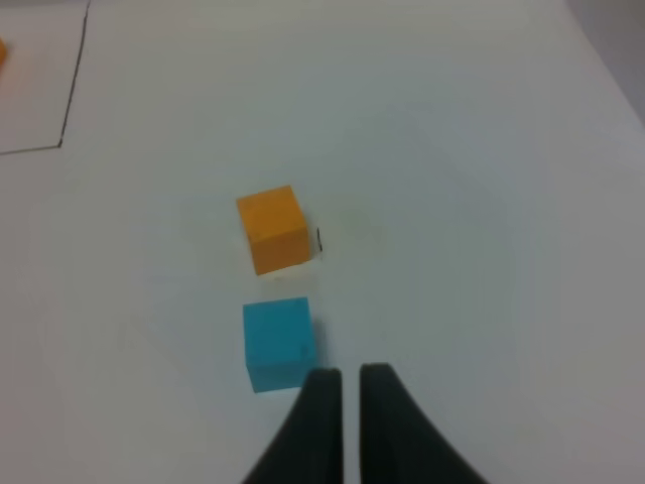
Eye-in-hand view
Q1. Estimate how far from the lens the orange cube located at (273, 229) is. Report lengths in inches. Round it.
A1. approx. 16in

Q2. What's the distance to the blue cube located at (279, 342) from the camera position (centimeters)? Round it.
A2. approx. 35cm

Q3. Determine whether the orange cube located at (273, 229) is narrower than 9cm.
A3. yep

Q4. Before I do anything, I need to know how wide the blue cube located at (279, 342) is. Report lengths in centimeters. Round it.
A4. approx. 4cm

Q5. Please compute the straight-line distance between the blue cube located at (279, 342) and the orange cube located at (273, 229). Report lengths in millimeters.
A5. approx. 81mm

